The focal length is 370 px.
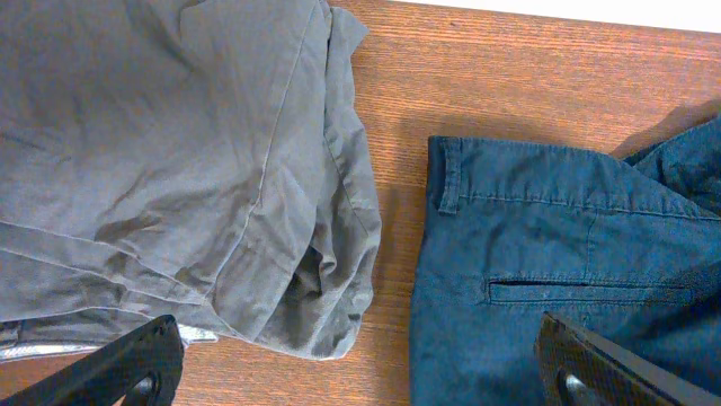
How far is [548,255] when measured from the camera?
238 mm

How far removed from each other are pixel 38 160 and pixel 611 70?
404 mm

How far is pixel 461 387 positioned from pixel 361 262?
101mm

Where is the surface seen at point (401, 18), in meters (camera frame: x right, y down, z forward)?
(0.031, -0.145, 0.285)

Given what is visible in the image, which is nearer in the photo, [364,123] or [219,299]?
[219,299]

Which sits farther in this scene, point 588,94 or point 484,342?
point 588,94

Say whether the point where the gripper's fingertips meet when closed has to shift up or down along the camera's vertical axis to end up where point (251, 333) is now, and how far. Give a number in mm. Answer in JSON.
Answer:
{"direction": "down", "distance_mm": 35}

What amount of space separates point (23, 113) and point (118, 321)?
136mm

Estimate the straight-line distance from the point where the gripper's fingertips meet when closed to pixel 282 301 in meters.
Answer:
0.128

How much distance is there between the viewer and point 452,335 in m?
0.231

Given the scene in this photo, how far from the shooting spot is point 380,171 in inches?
10.60

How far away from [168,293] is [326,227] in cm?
9.9

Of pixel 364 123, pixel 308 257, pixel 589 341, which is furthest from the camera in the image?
pixel 364 123

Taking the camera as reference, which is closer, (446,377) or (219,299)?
(219,299)

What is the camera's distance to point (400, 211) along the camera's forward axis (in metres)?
0.266

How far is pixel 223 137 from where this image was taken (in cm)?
22.0

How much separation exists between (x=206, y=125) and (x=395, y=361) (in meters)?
0.199

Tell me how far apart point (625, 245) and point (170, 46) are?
0.318 meters

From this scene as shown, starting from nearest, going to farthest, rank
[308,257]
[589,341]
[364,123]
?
1. [589,341]
2. [308,257]
3. [364,123]

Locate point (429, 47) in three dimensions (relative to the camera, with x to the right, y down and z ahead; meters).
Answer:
(0.053, -0.121, 0.283)

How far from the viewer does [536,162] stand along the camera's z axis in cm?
23.9

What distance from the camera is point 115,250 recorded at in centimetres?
22.0

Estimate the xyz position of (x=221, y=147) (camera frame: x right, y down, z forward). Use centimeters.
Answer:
(-8.5, -3.4, 22.1)

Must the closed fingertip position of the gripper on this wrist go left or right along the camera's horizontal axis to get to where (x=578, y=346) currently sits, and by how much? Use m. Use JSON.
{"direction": "right", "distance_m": 0.047}

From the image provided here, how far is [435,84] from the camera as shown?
0.280m

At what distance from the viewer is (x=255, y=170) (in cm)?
21.0

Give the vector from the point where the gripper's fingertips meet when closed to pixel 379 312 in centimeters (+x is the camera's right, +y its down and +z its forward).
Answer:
(1.3, 4.3, 16.1)
